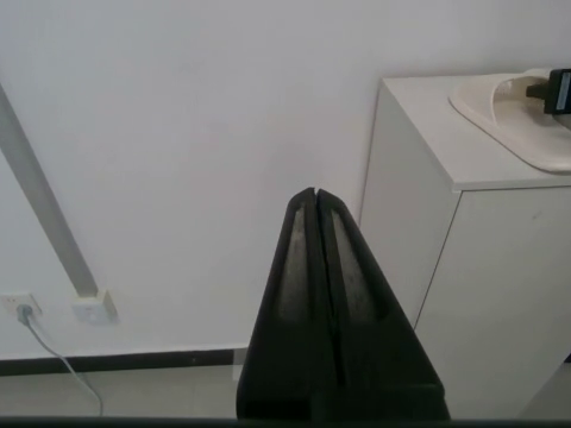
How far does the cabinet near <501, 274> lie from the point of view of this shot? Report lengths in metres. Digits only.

0.397

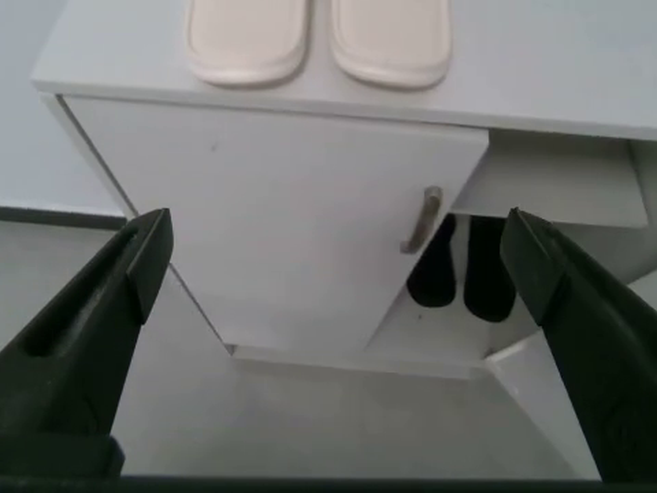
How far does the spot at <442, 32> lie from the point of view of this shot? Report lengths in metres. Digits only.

0.305

